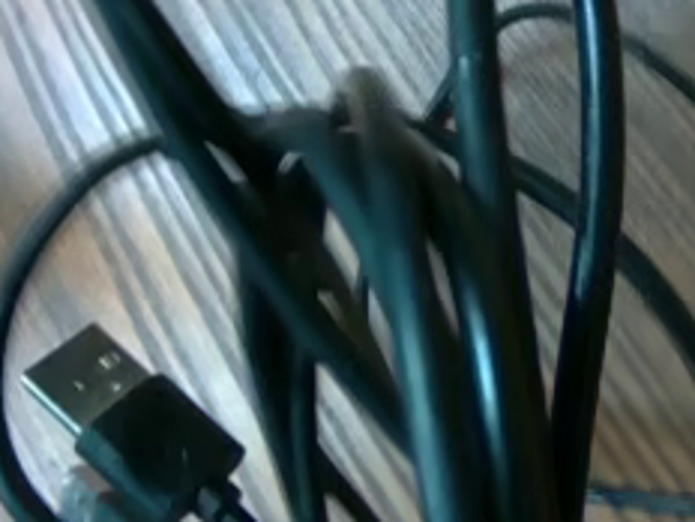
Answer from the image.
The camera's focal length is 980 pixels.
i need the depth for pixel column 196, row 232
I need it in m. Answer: 0.284 meters.
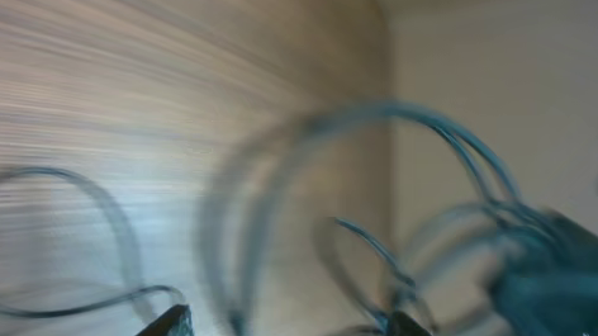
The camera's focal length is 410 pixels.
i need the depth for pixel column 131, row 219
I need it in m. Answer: 0.320 meters.
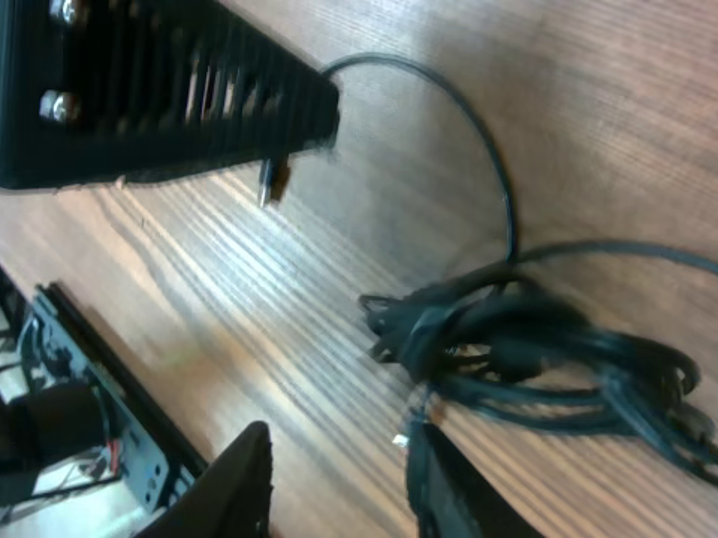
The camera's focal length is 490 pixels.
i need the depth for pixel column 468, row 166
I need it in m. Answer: 0.233 meters.
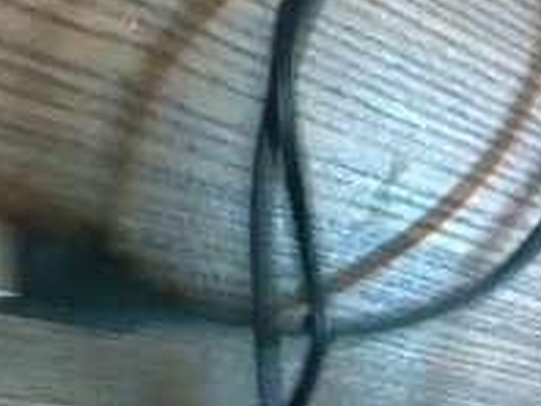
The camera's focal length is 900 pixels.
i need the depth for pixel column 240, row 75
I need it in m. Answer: 0.152 meters.
